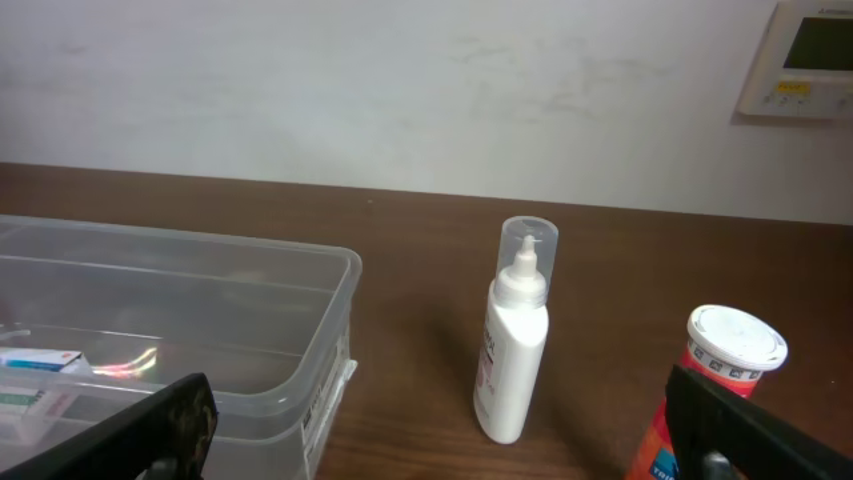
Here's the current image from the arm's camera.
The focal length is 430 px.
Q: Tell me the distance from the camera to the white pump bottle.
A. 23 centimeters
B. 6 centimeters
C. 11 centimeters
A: A
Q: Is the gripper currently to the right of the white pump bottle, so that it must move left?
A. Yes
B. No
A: B
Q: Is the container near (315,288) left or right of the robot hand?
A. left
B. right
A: A
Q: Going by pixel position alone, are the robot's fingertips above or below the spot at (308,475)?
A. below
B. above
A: B
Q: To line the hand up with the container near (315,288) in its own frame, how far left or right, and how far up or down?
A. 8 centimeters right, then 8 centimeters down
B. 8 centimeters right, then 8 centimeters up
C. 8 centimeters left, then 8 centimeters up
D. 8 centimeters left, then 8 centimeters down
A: D
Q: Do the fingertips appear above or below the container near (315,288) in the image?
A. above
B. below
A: B
